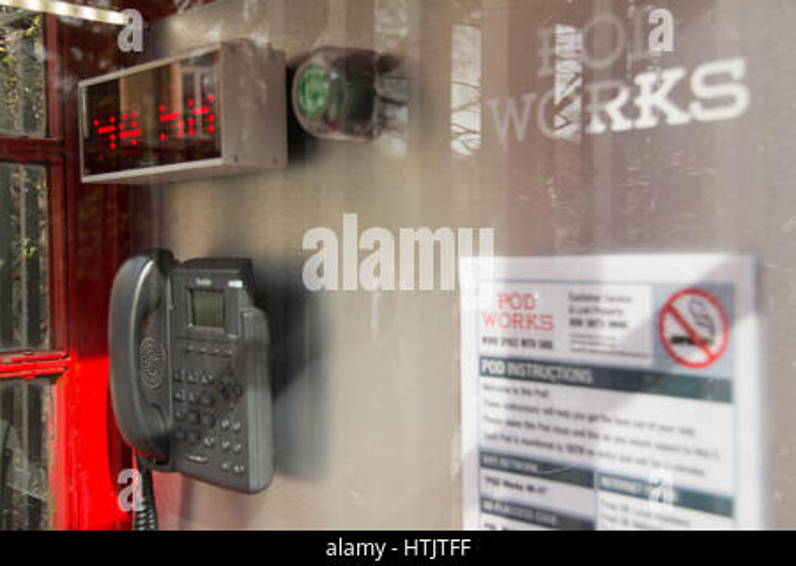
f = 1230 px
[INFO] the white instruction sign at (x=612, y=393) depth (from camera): 81.9 centimetres
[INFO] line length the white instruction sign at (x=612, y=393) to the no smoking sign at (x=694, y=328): 7.3 centimetres
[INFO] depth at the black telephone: 104.9 centimetres
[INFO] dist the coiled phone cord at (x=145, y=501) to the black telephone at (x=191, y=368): 16.5 centimetres
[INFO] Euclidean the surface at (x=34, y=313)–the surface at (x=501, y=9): 50.4 centimetres
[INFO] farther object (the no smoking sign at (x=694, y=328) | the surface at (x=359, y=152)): the surface at (x=359, y=152)
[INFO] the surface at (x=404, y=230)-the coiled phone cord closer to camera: the surface at (x=404, y=230)
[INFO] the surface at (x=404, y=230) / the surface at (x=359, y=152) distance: 7.6 centimetres
